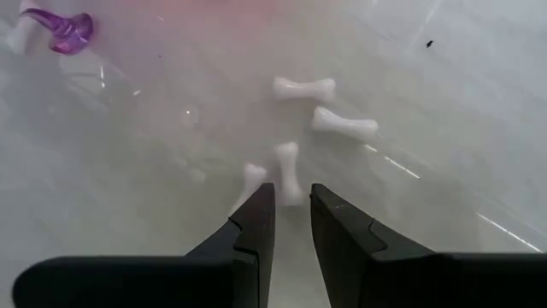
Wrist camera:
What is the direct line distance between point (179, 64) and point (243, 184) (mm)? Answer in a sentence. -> The real-world distance between point (179, 64) and point (243, 184) is approximately 61 mm.
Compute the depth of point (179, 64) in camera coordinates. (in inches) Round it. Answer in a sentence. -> The distance between the lens and point (179, 64) is 5 in.
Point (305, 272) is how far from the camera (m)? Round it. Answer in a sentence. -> The estimated depth of point (305, 272) from the camera is 0.11 m.
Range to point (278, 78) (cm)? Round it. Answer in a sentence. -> Point (278, 78) lies at roughly 12 cm from the camera.
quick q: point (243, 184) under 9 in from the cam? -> yes
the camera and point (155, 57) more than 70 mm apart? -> yes
